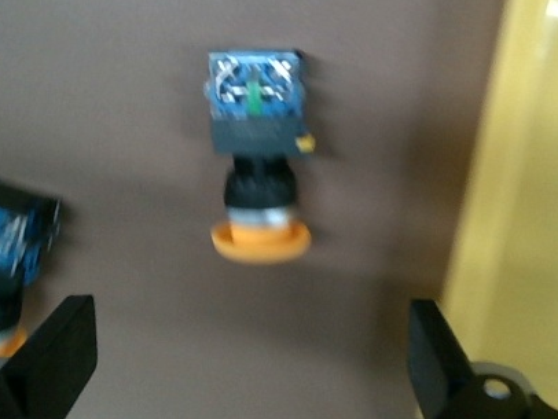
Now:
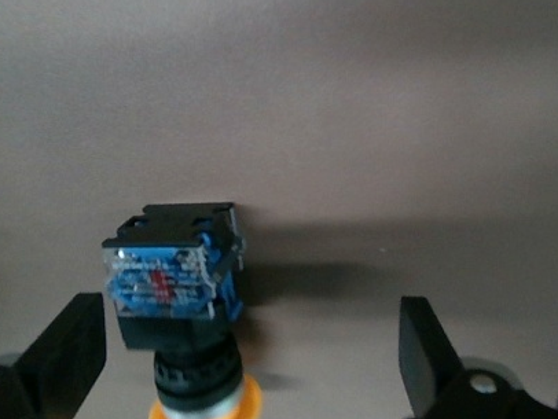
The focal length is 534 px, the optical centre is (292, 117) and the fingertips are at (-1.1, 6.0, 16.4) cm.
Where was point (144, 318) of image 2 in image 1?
out of view
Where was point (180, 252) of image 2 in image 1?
[10, 215]
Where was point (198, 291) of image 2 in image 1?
[9, 252]
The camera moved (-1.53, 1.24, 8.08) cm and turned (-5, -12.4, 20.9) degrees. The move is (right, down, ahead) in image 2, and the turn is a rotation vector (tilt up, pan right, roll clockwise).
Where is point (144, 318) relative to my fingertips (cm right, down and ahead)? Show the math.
In image 1: out of view, so can't triangulate
Depth by eye ≈ 15.7 cm
Right of the camera = (x − centre x) × depth / focal length = (144 − 292) × 15.7 / 534 = -4.4 cm
Down from the camera = (y − centre y) × depth / focal length = (318 − 117) × 15.7 / 534 = 5.9 cm
From the fingertips = (right, down, depth) − fingertips = (-4.4, 5.9, 15.7) − (-1.1, 6.0, 16.4) = (-3.3, -0.1, -0.7) cm
Between the fingers? maybe
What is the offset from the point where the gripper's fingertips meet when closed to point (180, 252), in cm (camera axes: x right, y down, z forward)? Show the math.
In image 1: (10, 215)
Lens distortion: small, but the parallax is too slight for a reliable depth
Depth by eye ≈ 14.8 cm
Right of the camera = (x − centre x) × depth / focal length = (180 − 292) × 14.8 / 534 = -3.1 cm
Down from the camera = (y − centre y) × depth / focal length = (252 − 117) × 14.8 / 534 = 3.7 cm
From the fingertips = (right, down, depth) − fingertips = (-3.1, 3.7, 14.8) − (-1.1, 6.0, 16.4) = (-2.0, -2.3, -1.6) cm
Between the fingers? no
